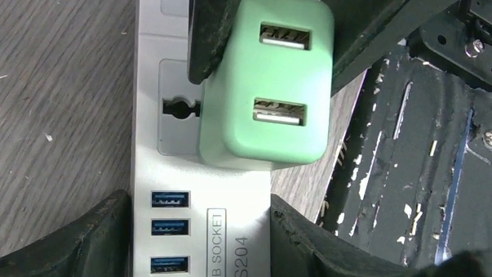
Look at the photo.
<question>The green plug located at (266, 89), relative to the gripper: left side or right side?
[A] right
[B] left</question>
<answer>A</answer>
